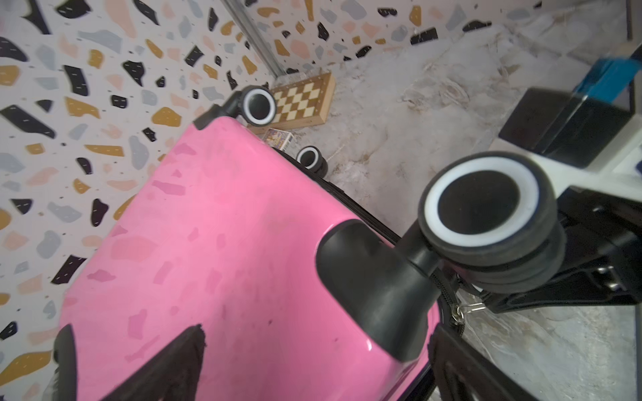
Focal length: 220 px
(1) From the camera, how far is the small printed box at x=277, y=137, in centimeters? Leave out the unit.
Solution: 56.1
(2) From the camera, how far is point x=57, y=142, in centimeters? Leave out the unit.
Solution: 38.9
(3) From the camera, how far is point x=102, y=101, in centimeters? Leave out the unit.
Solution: 42.9
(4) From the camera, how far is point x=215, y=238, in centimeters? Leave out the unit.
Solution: 20.3
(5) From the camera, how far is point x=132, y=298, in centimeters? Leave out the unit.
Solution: 23.5
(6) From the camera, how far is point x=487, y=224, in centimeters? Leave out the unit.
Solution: 10.8
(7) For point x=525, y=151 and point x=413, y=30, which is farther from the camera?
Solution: point x=413, y=30
